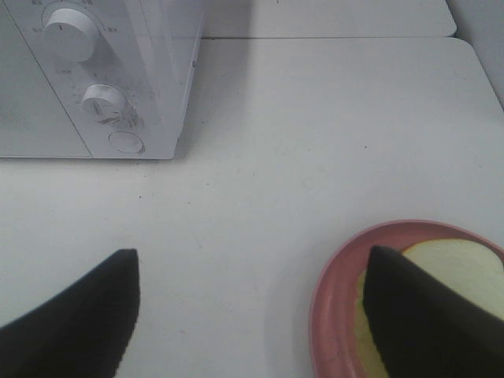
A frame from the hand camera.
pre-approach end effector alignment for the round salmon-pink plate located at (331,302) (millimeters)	73 right and 157 down
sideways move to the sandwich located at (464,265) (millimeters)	178 right
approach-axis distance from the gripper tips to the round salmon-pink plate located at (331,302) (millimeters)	181
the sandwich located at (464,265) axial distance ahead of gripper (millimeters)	172
